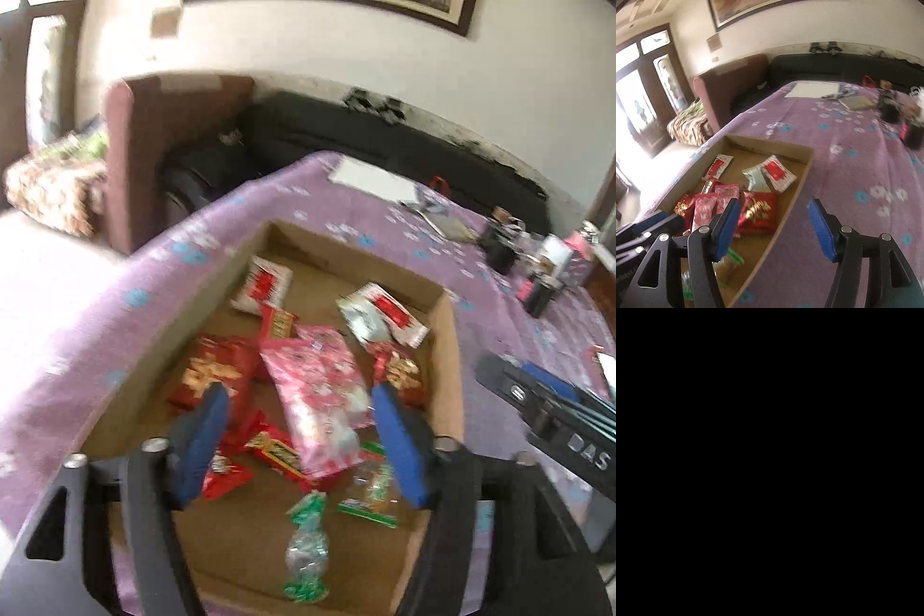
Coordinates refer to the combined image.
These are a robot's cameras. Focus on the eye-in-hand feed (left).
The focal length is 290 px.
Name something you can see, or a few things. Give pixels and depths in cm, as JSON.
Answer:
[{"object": "shallow cardboard box", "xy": [449, 360], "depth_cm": 22.6}, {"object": "pink packet", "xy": [314, 398], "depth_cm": 16.8}]

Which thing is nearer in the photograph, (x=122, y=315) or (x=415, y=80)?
(x=122, y=315)

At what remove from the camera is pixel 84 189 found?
41.85 inches

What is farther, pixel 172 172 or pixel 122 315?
pixel 172 172

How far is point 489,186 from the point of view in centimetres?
126.4

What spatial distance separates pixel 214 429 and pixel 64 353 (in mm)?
166

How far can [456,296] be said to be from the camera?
347 millimetres

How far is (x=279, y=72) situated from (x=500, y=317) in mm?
1847

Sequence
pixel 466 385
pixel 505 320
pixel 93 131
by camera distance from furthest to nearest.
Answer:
pixel 93 131 > pixel 505 320 > pixel 466 385

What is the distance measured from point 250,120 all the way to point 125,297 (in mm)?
1605

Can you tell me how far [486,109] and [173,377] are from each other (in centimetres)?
188.5

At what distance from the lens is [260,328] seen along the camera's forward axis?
235 mm

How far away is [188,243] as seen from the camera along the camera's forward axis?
0.932 feet

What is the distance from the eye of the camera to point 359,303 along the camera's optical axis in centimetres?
26.8

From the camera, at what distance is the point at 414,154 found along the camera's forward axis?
1.307 meters

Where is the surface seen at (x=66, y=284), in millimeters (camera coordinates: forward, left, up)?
(1041, 1143, 114)

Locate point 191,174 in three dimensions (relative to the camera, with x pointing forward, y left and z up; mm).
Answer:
(1093, 497, 572)

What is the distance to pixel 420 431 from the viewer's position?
83 millimetres
